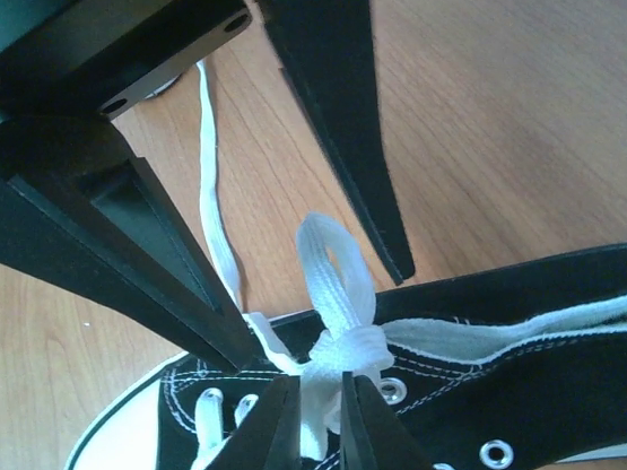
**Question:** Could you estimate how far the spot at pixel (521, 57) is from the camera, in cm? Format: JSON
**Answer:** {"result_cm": 21.7}

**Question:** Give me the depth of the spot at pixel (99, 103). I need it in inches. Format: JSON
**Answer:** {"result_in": 4.4}

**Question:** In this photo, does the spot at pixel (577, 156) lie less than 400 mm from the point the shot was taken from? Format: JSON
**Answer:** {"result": true}

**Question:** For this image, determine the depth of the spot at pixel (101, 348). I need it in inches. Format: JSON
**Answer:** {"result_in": 9.6}

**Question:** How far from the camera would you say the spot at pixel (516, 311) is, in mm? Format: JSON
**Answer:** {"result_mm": 133}

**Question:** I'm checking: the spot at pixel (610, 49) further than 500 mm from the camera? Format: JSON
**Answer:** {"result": false}

